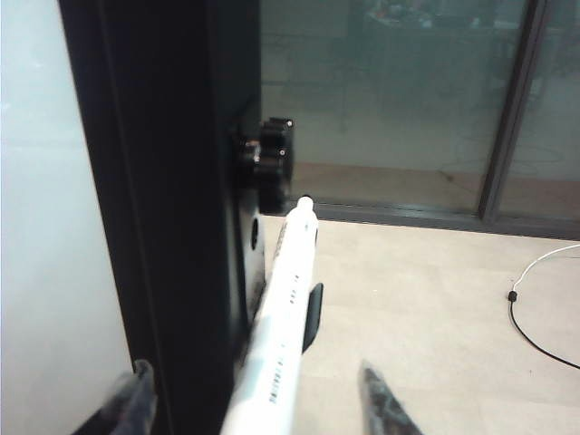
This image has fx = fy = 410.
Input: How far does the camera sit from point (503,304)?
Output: Somewhere near 1.49 m.
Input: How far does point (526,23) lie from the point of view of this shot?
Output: I'd say 1.55 m.
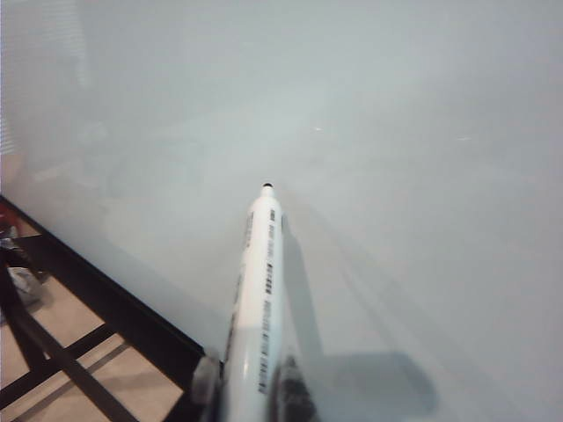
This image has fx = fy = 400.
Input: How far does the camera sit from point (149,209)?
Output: Somewhere near 0.37 m.
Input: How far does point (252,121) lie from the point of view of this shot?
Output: I'd say 0.26 m.
